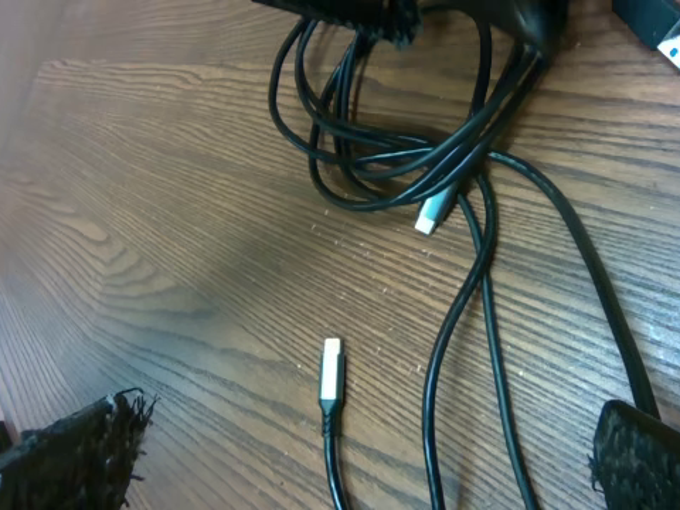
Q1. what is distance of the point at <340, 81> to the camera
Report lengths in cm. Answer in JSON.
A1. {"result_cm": 25.8}

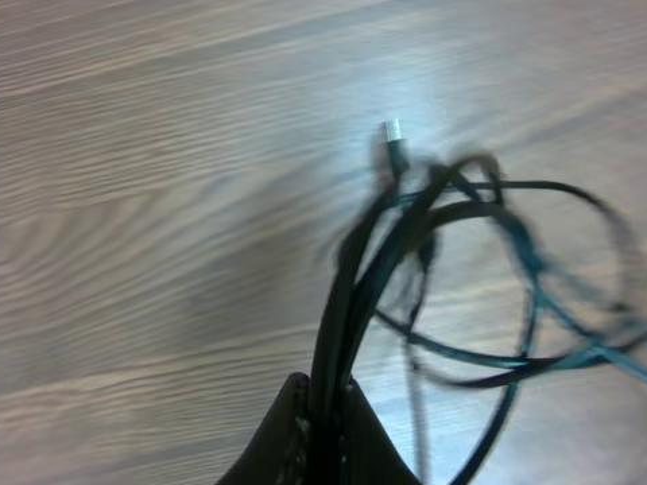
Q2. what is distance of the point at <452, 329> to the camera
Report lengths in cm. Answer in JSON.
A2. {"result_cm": 33.0}

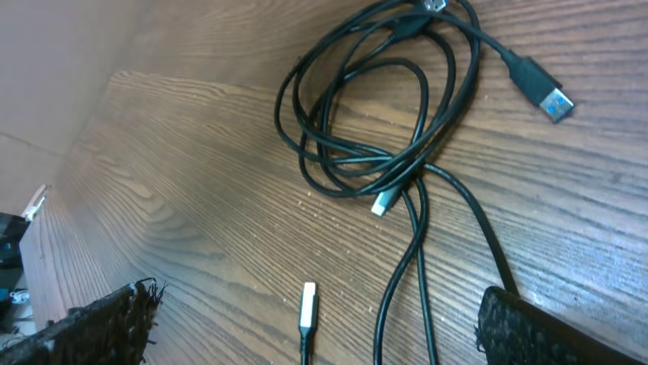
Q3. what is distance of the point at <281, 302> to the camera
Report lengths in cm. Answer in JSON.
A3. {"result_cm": 23.8}

